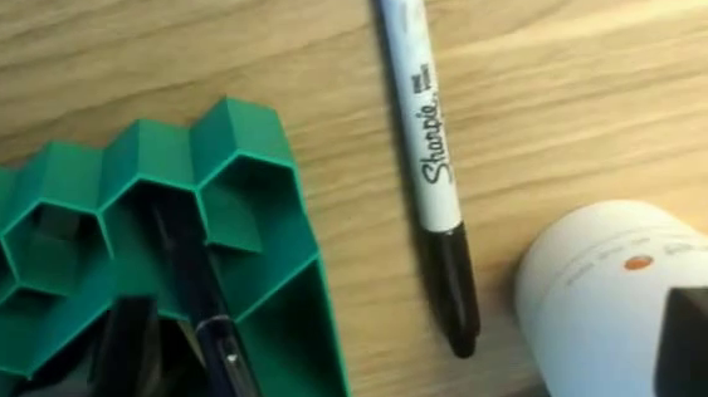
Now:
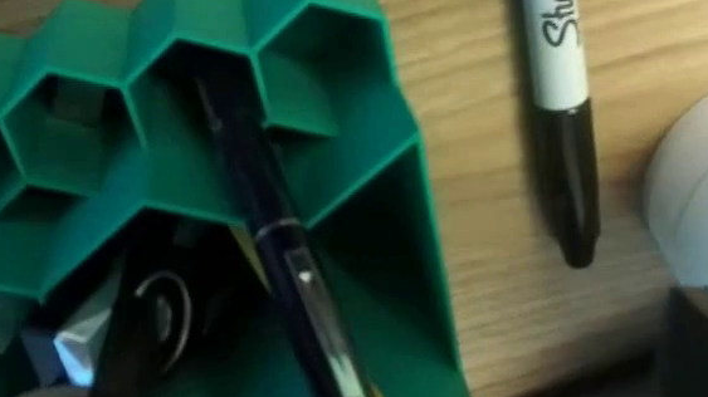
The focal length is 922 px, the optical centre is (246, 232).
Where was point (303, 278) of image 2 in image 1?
[230, 359]
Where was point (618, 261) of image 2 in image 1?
[495, 353]
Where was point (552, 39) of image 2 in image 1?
[430, 178]
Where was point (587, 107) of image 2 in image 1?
[461, 229]
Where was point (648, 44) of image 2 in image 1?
[507, 181]
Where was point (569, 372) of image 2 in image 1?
out of view
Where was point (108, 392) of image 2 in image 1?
on the gripper
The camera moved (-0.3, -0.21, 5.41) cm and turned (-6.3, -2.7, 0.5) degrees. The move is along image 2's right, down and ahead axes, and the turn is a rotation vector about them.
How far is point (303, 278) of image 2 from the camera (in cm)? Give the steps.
Match in image 1: (230, 359)
Lens distortion: small
Without the rotation = (230, 359) rotated by (6.3, 2.7, -0.5) degrees = (274, 257)
Disparity in x = 274 - 303 = -29 px
Pixels from centre = 274 - 246 = 28 px
Depth = (focal length * move right - pixels from centre * move ahead) / disparity = (922 * (-0.3) - 28 * 5.41) / (-29) = (-276.6 - 151.48) / (-29) = -428.08 / (-29) = 14.8 cm
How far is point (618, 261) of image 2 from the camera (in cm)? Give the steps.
Match in image 1: (495, 353)
Lens distortion: small
Without the rotation = (495, 353) rotated by (6.3, 2.7, -0.5) degrees = (541, 250)
Disparity in x = 541 - 618 = -77 px
Pixels from centre = 541 - 246 = 295 px
Depth = (focal length * move right - pixels from centre * move ahead) / disparity = (922 * (-0.3) - 295 * 5.41) / (-77) = (-276.6 - 1595.95) / (-77) = -1872.55 / (-77) = 24.3 cm
